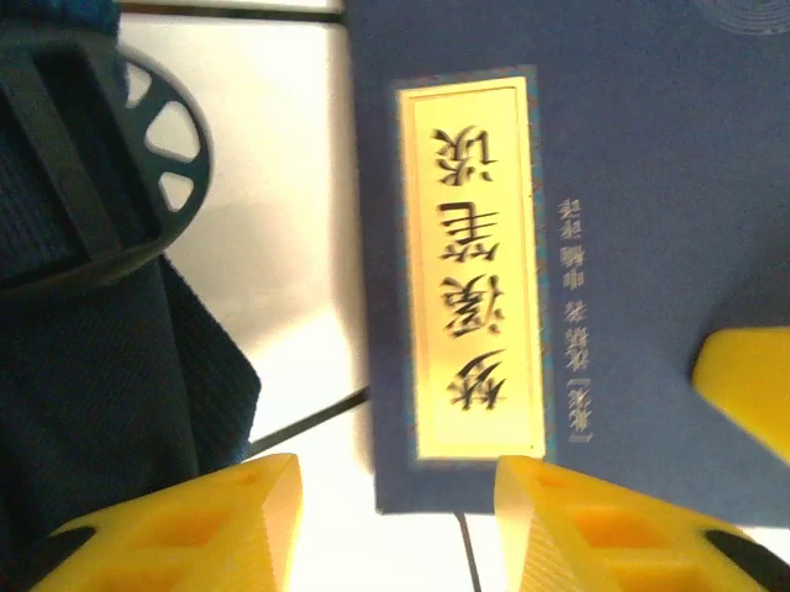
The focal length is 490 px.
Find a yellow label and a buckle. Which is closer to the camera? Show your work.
Yellow label: pixel (464, 132), depth ≈ 12.4 cm
Buckle: pixel (37, 52), depth ≈ 5.9 cm
Compare the depths: 5.9 < 12.4
Closer: buckle
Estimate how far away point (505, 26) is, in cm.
12.2
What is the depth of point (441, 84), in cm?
12.5
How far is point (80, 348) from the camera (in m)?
0.071
